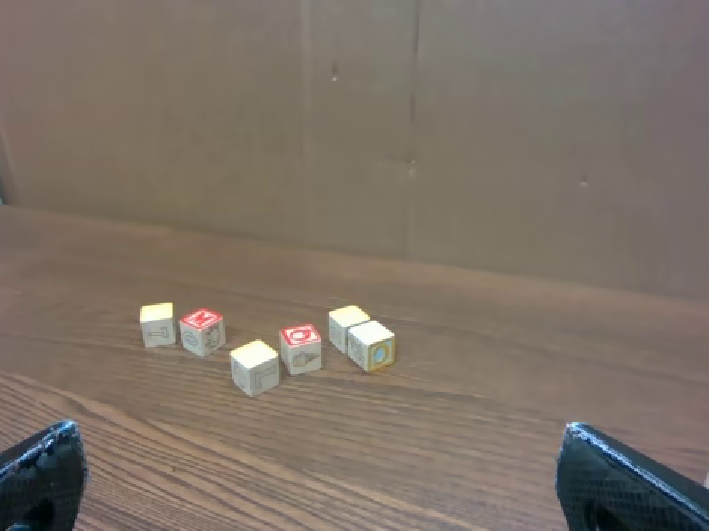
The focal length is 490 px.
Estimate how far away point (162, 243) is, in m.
0.728
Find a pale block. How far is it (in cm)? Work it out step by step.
Position in the image: (204, 323)
Edge pixels: (200, 310), (204, 355)
Size in the image = sqrt((204 - 200)^2 + (355 - 310)^2) = 45 px
Actual size: about 4.3 cm
Depth = focal length * actual size / size in the image = 490 * 4.3 / 45 = 46.8 cm
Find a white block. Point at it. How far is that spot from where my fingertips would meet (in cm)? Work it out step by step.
Where the fingertips would meet: at (317, 449), depth: about 9.5 cm
White block: at (254, 356), depth: about 40.3 cm
Ahead = object depth - fingertip depth = 40.3 - 9.5 = 30.8 cm
Right of the fingertips: about -5.3 cm
Down from the fingertips: about 3.7 cm
Distance = sqrt(ahead^2 + right^2 + down^2) = sqrt(30.8^2 + (-5.3)^2 + 3.7^2) = 31.5 cm
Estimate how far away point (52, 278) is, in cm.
62.5
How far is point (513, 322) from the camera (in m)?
0.497
